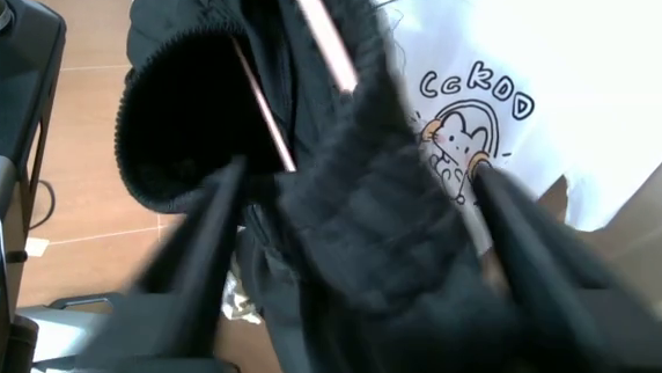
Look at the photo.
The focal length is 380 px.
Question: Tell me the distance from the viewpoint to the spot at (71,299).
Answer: From where the picture was taken, the spot at (71,299) is about 85.2cm away.

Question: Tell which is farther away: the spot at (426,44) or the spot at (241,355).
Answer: From the camera's viewpoint, the farther of the spot at (426,44) and the spot at (241,355) is the spot at (241,355).

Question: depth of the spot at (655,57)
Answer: The spot at (655,57) appears at a camera distance of 45.7cm.

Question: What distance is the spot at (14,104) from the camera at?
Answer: Relative to the camera, the spot at (14,104) sits at a depth of 33.7cm.

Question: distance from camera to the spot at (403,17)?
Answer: In camera coordinates, the spot at (403,17) has a depth of 48.5cm.

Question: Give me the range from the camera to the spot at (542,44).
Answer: In this image, the depth of the spot at (542,44) is roughly 45.7cm.

